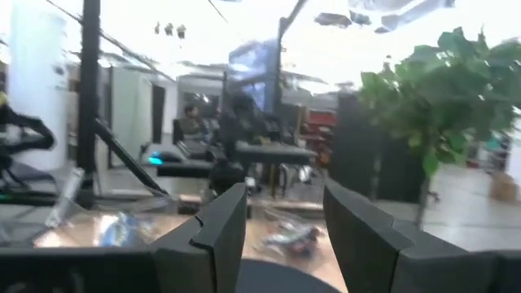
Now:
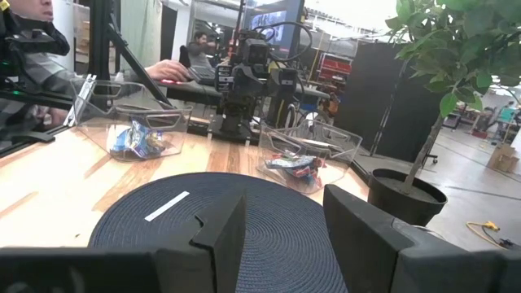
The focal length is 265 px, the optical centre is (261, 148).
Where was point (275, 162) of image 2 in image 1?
[272, 238]
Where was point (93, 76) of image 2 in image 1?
[78, 169]
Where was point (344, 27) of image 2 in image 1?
[323, 84]
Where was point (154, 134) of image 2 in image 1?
[142, 224]
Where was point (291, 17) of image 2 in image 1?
[269, 88]
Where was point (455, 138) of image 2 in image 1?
[449, 172]
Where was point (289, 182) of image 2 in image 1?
[289, 259]
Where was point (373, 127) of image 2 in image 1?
[367, 173]
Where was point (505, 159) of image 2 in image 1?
[505, 187]
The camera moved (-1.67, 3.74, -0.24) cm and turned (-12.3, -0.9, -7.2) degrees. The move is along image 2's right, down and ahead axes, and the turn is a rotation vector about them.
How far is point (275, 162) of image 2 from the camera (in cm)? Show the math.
Match in image 1: (272, 238)
Lens distortion: small
With the camera's turn undone = (272, 238) rotated by (12.3, 0.9, 7.2) degrees = (268, 179)
Disparity in y = 179 - 162 = 17 px
Pixels from centre = 179 - 148 = 31 px
Depth = (focal length * move down - pixels from centre * move ahead) / disparity = (265 * 3.74 - 31 * (-0.24)) / 17 = (991.1 - (-7.44)) / 17 = 998.54 / 17 = 58.7 cm
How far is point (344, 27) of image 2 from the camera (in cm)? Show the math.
Match in image 1: (323, 84)
Lens distortion: small
With the camera's turn undone = (323, 84) rotated by (12.3, 0.9, 7.2) degrees = (344, 29)
Disparity in y = 29 - 27 = 2 px, too small to triangulate
Estimated depth ≈ 420.3 cm
